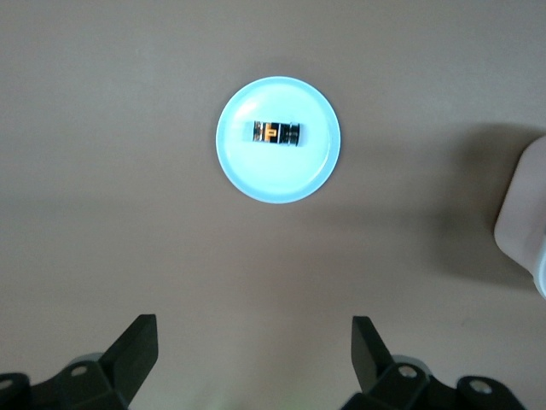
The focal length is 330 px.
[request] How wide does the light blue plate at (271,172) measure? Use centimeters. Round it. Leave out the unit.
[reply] 19
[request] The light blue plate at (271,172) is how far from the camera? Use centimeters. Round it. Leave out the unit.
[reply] 52
